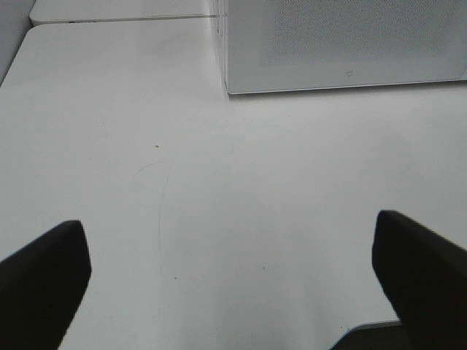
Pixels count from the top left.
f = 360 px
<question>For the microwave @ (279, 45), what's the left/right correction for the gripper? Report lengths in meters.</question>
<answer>The off-center distance of the microwave @ (279, 45) from the gripper centerline is 0.069 metres to the right.</answer>
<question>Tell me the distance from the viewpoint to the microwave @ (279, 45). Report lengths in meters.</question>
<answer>From the look of it, the microwave @ (279, 45) is 0.476 metres from the camera.</answer>
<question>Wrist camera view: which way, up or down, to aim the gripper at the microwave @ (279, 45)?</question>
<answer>Judging by the wrist camera, the tool tip reaches alignment with the microwave @ (279, 45) by moving up.</answer>
